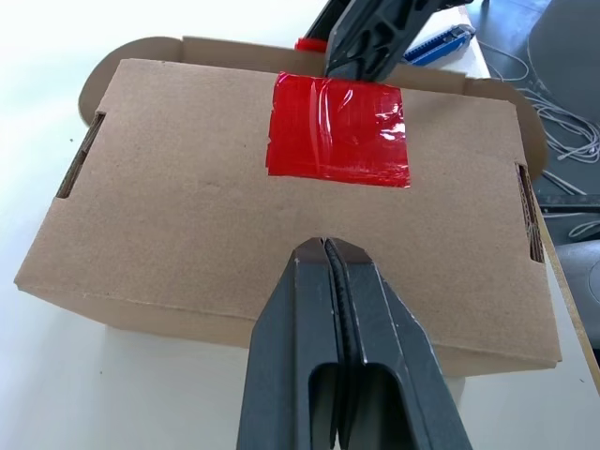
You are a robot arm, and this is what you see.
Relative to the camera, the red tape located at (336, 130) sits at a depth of 126 mm.
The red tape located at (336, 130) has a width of 46 mm.
